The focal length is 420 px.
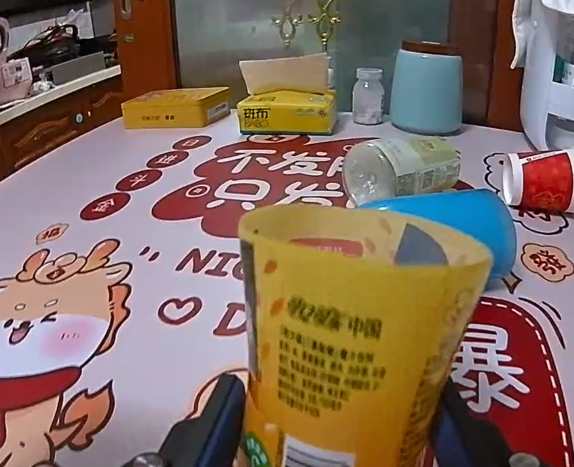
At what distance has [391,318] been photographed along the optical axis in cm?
7.5

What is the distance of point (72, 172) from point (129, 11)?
0.43 meters

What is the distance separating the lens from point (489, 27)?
1.903 ft

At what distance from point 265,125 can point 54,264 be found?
356 millimetres

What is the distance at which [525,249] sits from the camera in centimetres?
31.0

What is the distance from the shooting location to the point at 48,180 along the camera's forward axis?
1.740 ft

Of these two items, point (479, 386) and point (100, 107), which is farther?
point (100, 107)

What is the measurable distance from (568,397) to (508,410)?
0.137 ft

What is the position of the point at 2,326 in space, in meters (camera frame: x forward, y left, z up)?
(0.264, 0.225, -0.064)

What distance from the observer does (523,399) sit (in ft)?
0.61

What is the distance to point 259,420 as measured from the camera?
92 millimetres

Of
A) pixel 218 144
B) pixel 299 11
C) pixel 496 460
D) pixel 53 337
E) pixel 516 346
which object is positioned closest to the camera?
pixel 496 460

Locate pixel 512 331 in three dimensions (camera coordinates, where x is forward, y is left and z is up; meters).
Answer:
(0.231, -0.142, -0.060)

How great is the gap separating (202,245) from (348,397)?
0.900 ft

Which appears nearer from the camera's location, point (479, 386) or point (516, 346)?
point (479, 386)

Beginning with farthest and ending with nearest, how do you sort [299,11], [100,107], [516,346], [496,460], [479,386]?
[100,107] > [299,11] > [516,346] > [479,386] > [496,460]

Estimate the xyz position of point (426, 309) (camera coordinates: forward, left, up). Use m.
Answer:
(0.076, -0.027, -0.014)

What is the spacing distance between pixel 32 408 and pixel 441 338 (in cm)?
23.5

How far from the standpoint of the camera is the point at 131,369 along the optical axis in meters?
0.23

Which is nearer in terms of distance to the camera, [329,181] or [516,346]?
[516,346]

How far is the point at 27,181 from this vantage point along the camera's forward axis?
0.54m

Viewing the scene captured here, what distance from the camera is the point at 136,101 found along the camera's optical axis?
69.3 centimetres

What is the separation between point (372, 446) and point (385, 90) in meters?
0.63
